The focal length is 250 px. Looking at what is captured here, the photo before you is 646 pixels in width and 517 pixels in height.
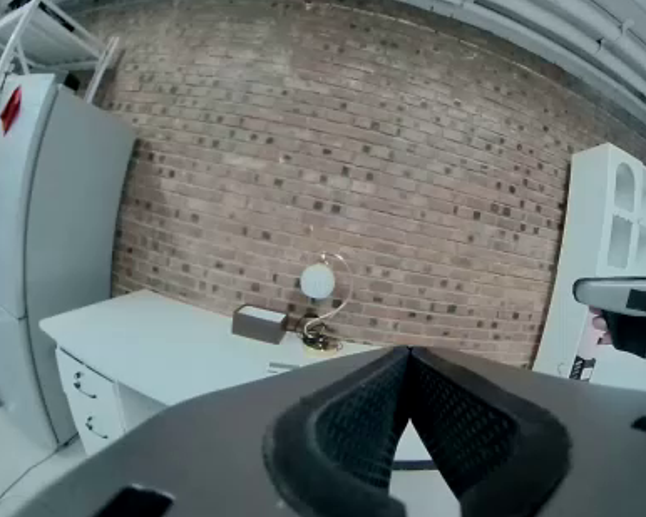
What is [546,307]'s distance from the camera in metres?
1.022

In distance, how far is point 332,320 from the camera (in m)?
1.167

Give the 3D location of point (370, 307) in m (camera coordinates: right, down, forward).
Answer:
(0.207, 0.223, 1.138)

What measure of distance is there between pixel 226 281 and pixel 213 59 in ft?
3.641

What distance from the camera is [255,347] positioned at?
99.9 cm

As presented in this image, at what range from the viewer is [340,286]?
45.07 inches

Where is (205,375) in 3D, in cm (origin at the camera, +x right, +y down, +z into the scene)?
(-36.7, 35.0, 76.4)

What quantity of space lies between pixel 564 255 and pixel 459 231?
1.979 feet

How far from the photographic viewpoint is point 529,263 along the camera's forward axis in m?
1.011

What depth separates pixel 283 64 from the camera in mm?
1067

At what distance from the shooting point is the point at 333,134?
107.4 centimetres

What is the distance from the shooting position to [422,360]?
97mm

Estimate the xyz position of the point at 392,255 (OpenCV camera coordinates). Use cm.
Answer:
(30.4, -1.1, 110.0)

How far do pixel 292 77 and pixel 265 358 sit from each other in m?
1.207

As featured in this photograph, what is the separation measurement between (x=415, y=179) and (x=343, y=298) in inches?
24.86

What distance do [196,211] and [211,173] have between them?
188mm

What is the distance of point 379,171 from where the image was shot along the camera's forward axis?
1.065 meters

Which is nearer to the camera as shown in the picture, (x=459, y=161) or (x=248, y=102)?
(x=459, y=161)

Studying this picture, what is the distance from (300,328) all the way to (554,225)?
4.663ft
